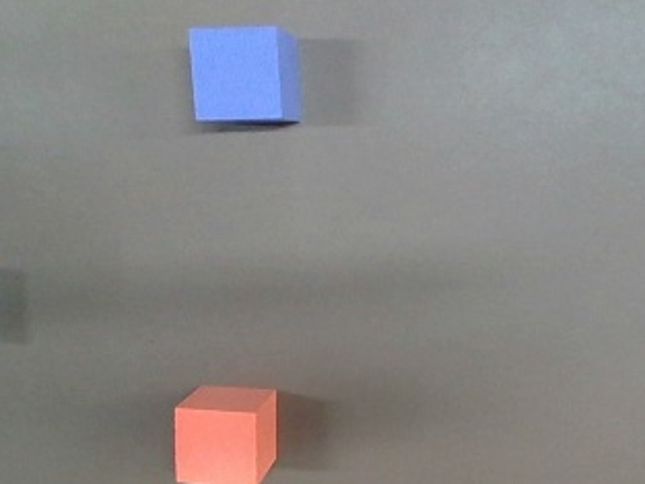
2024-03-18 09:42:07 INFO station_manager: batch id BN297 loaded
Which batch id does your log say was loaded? BN297
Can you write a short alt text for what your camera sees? A blue block and an orange-red block sit apart on a plain grey surface.
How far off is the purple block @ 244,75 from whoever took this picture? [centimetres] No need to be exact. About 56 centimetres.
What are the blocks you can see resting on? They are resting on a plain grey surface.
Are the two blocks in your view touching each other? No, there is a wide gap between them.
